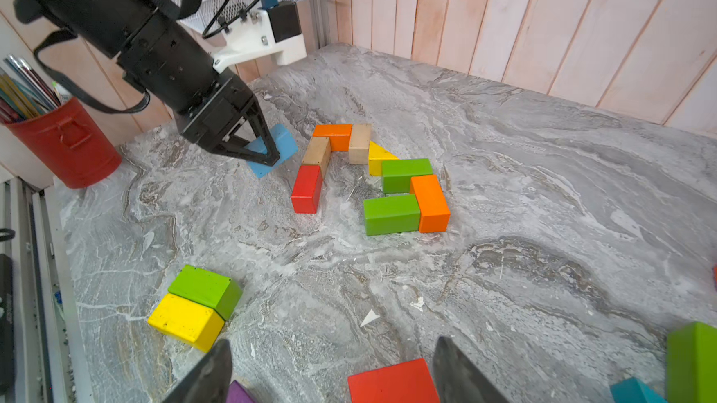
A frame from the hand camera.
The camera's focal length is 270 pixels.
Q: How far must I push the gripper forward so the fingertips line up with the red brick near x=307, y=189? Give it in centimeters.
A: Still 24.9cm.
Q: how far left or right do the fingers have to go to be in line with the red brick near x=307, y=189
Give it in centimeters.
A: Close to 3.8cm left.
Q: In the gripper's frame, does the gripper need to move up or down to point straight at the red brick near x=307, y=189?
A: It's down.
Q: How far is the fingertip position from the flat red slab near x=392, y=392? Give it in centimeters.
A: Approximately 13.2cm.
